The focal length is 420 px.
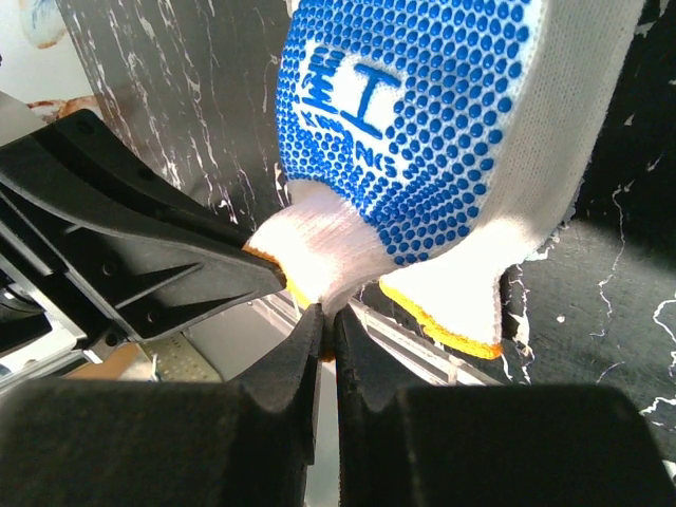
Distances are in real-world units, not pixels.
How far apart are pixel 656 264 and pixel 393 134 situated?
0.092m

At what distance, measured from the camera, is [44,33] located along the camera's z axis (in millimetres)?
597

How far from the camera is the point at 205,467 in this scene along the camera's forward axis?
0.096 ft

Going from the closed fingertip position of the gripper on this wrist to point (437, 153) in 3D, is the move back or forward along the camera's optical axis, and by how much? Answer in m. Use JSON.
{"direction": "back", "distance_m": 0.040}

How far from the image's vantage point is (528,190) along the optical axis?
11.9 centimetres

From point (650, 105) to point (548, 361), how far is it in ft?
0.353

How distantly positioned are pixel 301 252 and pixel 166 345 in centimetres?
80.5

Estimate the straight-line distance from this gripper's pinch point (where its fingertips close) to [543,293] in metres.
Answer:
0.084

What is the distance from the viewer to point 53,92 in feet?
2.045

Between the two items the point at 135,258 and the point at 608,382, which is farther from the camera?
the point at 135,258

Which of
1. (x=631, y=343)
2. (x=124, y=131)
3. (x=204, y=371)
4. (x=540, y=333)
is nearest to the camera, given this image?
(x=631, y=343)

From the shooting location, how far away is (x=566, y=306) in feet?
0.517

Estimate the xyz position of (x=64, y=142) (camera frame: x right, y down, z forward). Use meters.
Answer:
(-0.117, -0.050, 0.175)

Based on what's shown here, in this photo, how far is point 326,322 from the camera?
12.9 cm

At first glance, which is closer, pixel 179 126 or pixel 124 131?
pixel 179 126

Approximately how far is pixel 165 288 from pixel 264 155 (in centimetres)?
13.4

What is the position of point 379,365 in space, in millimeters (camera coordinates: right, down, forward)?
(9, 23, 89)

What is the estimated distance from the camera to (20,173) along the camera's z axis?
156 mm

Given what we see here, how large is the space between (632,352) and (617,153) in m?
0.072

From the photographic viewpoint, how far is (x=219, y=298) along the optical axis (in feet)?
0.609

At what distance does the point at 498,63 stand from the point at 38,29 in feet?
2.426

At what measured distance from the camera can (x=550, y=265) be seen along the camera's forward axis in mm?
155

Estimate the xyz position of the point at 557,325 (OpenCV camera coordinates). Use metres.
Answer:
(0.087, 0.027, 0.164)

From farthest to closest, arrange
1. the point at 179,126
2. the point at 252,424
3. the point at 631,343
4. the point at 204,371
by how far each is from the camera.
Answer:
the point at 204,371 → the point at 179,126 → the point at 631,343 → the point at 252,424

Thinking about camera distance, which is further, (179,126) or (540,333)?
(179,126)

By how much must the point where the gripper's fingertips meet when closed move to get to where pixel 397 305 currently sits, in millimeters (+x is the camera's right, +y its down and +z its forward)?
(37, 8, 93)

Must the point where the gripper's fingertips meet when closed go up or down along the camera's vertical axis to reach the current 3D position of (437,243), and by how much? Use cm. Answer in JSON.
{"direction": "up", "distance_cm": 2.4}
